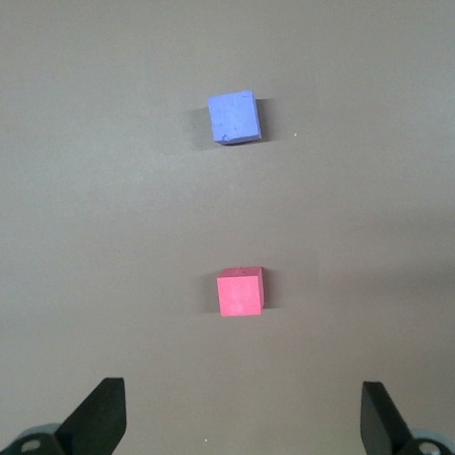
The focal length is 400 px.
gripper too close to the purple-blue cube at (235,118). which way should it move sideways, left or right?
a: left b: right
b: right
in the picture, is the pinkish-red cube at (239,283) down or up relative to the purple-blue cube at (235,118)?
a: down b: up
a: down
Does the pinkish-red cube at (239,283) lie to the left of the gripper?
a: Yes b: No
a: Yes
